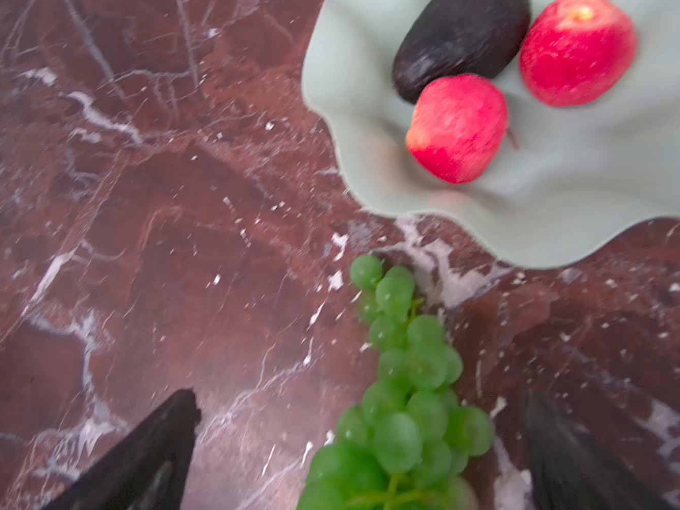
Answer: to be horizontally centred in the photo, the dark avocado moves left.
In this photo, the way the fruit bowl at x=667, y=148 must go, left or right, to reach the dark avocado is left.
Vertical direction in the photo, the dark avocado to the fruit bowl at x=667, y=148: down.
